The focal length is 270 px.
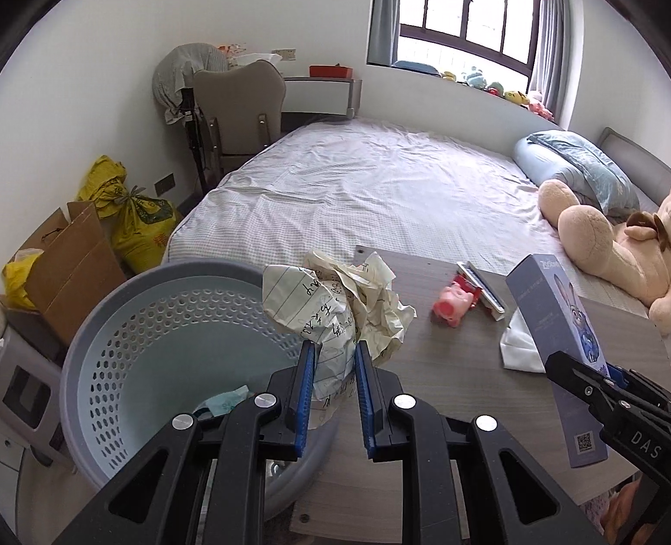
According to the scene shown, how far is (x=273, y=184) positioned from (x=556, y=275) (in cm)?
64.4

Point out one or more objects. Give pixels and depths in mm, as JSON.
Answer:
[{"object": "perforated basket", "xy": [128, 341], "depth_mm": 232}]

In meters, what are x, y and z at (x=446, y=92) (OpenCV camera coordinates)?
(0.690, -1.139, 1.283)

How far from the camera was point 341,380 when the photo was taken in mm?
109

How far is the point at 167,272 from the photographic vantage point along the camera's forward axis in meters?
0.25

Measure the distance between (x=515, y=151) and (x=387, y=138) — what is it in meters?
0.87

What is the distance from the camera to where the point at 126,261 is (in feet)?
3.24

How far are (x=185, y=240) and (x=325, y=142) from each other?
72.1cm

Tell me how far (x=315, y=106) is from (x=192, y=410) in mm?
1355

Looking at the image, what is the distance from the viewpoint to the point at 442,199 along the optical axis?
2.230ft

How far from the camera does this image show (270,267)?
0.391 feet

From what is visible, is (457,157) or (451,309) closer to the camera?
(451,309)

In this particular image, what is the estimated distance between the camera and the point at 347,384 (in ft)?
0.37

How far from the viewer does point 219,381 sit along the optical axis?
363mm

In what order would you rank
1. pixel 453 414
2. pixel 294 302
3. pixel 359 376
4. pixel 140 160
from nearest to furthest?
1. pixel 359 376
2. pixel 294 302
3. pixel 453 414
4. pixel 140 160

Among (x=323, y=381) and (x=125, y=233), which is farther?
(x=125, y=233)

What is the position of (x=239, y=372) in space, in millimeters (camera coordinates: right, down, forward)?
(-144, 147, 359)

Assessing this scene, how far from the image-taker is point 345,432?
17.3cm
